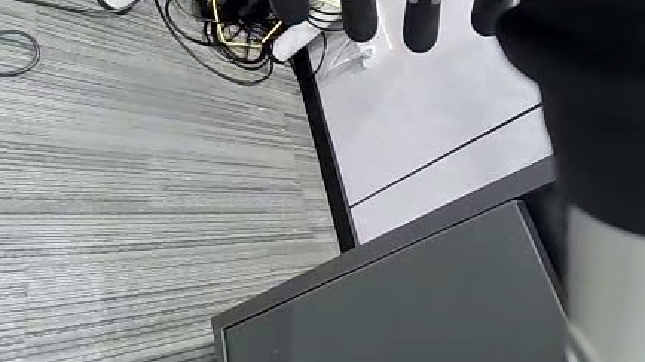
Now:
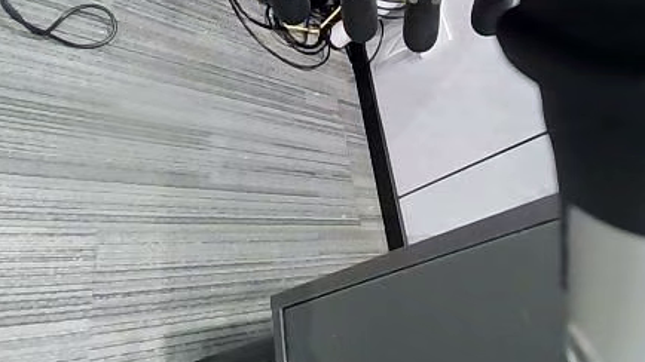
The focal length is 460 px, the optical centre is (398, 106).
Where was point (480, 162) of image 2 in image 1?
[429, 165]
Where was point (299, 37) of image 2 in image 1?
[240, 53]
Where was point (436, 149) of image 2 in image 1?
[384, 155]
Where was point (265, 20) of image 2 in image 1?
[202, 37]
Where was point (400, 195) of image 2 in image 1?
[351, 204]
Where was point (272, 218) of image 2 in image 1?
[219, 238]
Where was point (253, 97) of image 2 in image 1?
[193, 116]
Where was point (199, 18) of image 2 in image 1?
[131, 38]
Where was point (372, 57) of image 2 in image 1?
[316, 69]
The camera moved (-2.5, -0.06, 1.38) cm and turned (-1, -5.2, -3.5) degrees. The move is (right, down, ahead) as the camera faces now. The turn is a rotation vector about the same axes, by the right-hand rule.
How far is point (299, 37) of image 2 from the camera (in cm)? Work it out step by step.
Same point in image 1: (240, 53)
Lens distortion: small
Corrected for the turn = (240, 53) rotated by (1, 5.2, 3.5) degrees = (289, 38)
Shift in x = 289 − 299 = -10 px
Pixels from centre = 289 − 398 = -109 px
Depth = (focal length × move right − pixels from centre × move ahead) ÷ shift = (460 × (-2.5) − (-109) × 1.38) ÷ (-10) = (-1150 − (-150.42)) ÷ (-10) = -999.58 ÷ (-10) = 100.0 cm
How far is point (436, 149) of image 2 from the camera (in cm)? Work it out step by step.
Same point in image 1: (384, 155)
Lens distortion: small
Corrected for the turn = (384, 155) rotated by (1, 5.2, 3.5) degrees = (423, 147)
Shift in x = 423 − 436 = -13 px
Pixels from centre = 423 − 398 = 25 px
Depth = (focal length × move right − pixels from centre × move ahead) ÷ shift = (460 × (-2.5) − 25 × 1.38) ÷ (-13) = (-1150 − 34.5) ÷ (-13) = -1184.5 ÷ (-13) = 91.1 cm
